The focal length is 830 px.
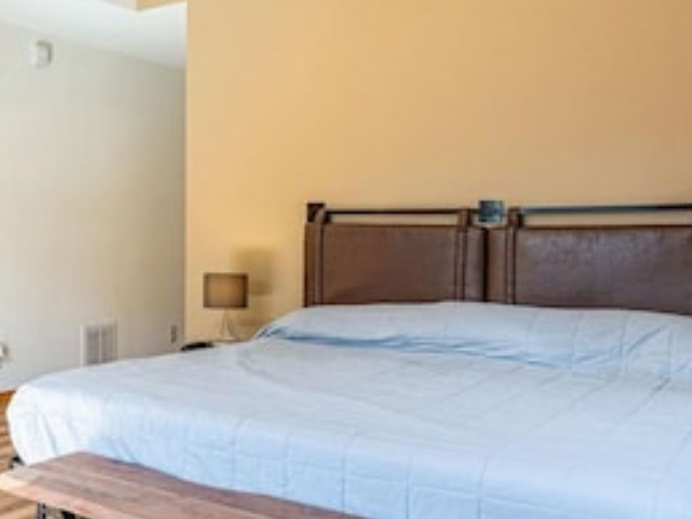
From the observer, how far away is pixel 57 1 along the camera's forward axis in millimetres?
4516

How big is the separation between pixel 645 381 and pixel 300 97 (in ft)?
7.43

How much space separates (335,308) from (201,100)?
5.45 ft

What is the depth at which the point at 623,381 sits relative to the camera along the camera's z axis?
10.2 ft

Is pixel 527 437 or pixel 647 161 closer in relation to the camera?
pixel 527 437

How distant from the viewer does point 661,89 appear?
380cm

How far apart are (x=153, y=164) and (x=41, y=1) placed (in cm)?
196

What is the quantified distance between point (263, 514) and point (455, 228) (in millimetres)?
2298

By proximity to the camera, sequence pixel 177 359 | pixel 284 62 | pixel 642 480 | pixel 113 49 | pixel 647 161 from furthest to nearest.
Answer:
pixel 113 49 → pixel 284 62 → pixel 647 161 → pixel 177 359 → pixel 642 480

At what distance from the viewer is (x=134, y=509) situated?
198 cm

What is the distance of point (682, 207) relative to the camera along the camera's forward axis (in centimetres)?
374

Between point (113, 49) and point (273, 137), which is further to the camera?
point (113, 49)

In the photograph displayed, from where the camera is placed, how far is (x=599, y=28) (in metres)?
3.89

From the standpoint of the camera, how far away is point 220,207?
480 centimetres

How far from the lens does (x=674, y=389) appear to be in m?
2.96

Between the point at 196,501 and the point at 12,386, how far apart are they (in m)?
3.51

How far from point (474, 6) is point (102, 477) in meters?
2.89

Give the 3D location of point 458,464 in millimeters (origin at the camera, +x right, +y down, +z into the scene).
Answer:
(236, 469, 2037)

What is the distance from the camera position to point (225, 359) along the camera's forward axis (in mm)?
3256

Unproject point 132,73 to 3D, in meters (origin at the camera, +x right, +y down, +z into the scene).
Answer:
(-1.62, -1.41, 6.03)

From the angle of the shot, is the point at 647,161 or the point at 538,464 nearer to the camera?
the point at 538,464

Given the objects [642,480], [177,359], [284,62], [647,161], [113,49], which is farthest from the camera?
[113,49]

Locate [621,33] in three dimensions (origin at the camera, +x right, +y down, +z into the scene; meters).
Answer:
(1.11, -0.96, 3.86)
